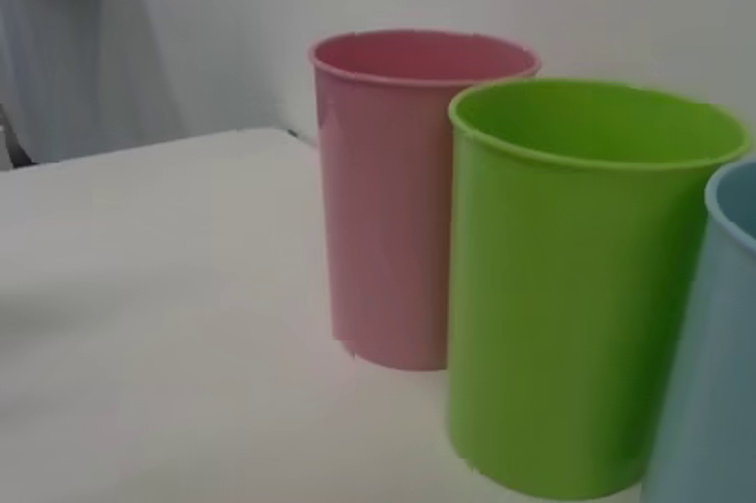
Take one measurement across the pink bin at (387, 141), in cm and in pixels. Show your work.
Real span ≈ 25.4 cm
Edge pixels: (337, 337), (433, 32)
Span in the image = √((433 - 337)² + (337 - 32)²) = 320 px
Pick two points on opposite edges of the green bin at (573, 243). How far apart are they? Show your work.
Real span ≈ 26.2 cm
Edge pixels: (598, 84), (598, 494)
Span in the image = 494 - 84 = 410 px
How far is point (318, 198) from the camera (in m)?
0.84
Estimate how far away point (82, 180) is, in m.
0.86
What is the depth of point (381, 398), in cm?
53.7
